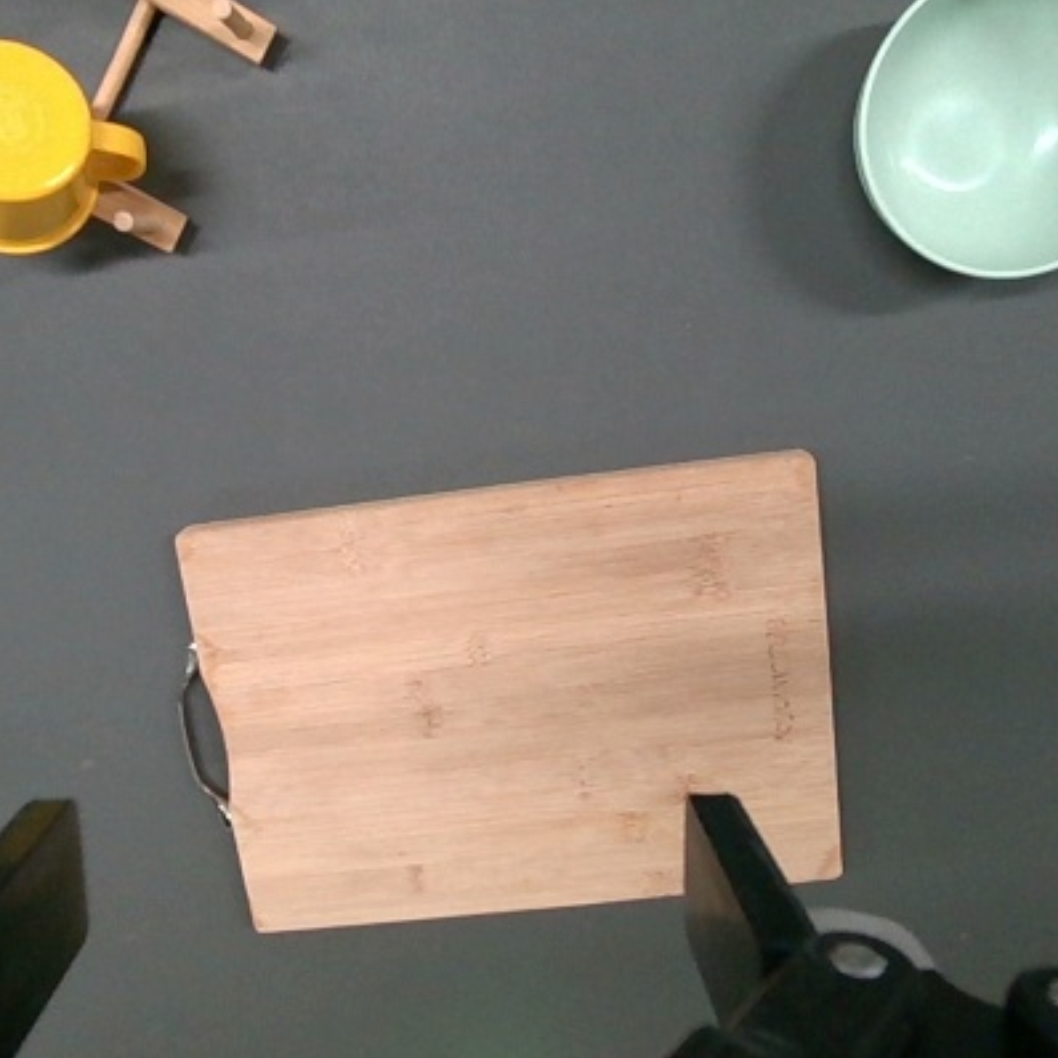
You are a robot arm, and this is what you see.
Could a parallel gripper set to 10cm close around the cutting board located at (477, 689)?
No

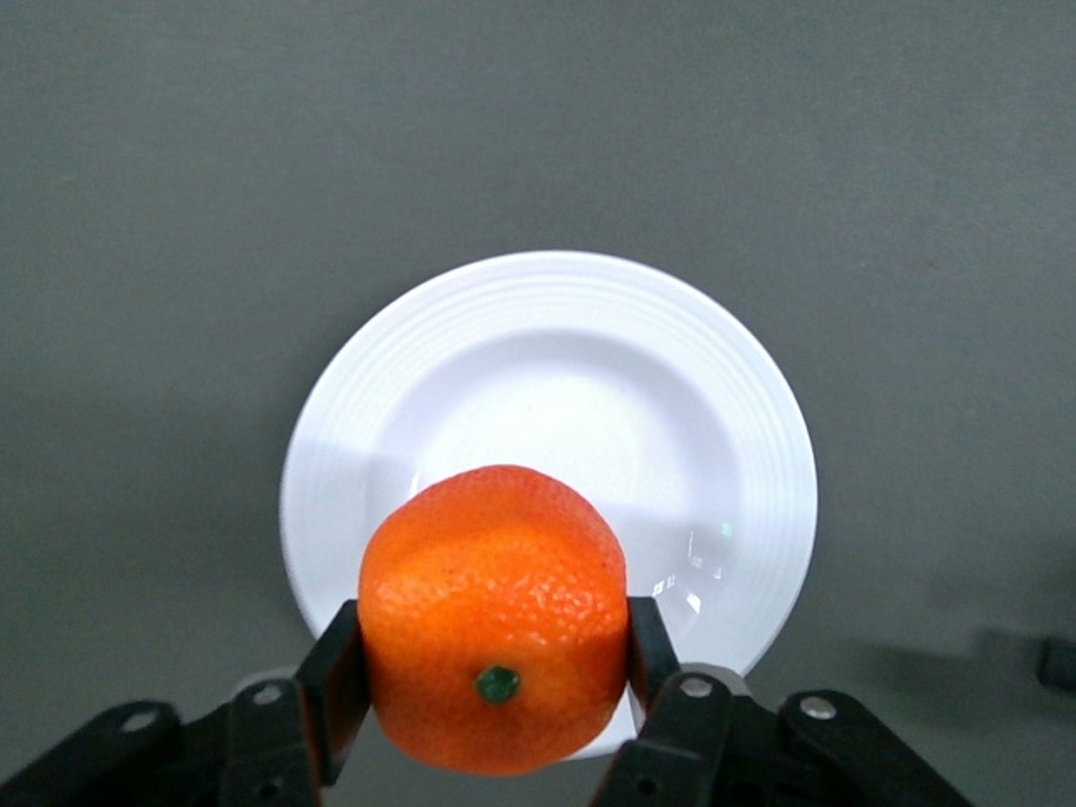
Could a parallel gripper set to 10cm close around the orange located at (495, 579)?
Yes

